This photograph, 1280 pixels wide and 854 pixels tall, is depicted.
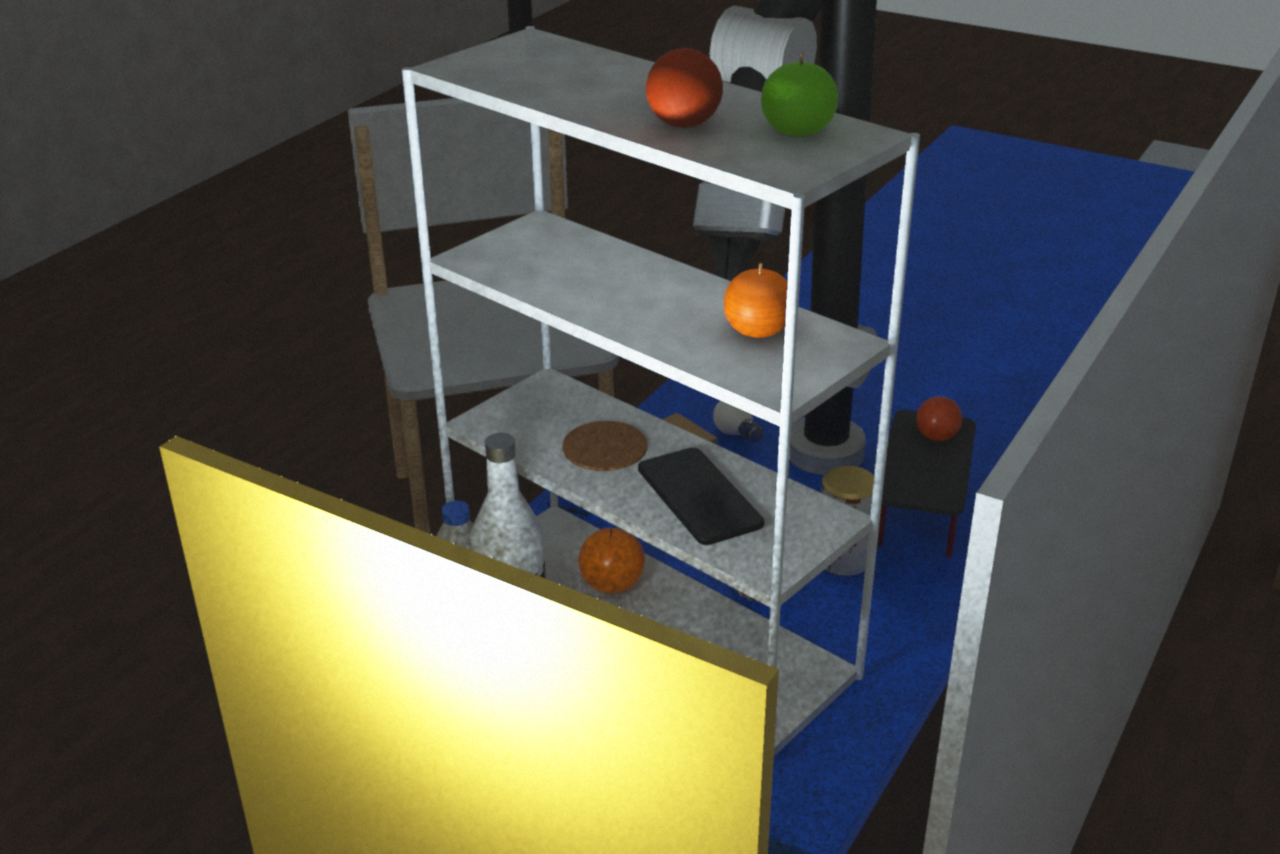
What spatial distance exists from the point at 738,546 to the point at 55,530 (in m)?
2.096

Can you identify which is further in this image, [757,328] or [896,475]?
[896,475]

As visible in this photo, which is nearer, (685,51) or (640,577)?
(685,51)

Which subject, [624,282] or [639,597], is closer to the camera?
[624,282]

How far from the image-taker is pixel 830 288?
1.750m

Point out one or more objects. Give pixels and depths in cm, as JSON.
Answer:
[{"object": "ball", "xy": [939, 418], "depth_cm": 176.7}]

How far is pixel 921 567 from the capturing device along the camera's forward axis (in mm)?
1722

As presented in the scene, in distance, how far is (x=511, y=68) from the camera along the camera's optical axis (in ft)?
4.500

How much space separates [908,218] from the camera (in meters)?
1.257

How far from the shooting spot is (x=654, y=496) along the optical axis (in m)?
1.478

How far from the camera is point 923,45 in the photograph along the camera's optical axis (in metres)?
5.655

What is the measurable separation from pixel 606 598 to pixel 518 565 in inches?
8.83

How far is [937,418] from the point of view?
1767 millimetres

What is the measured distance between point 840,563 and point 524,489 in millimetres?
1516

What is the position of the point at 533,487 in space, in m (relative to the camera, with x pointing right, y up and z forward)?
(-0.235, -0.134, 3.133)

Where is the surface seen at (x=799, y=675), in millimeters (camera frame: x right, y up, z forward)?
(174, -271, 1547)

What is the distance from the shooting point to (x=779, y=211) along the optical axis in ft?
4.885

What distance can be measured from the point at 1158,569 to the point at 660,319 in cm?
122.1
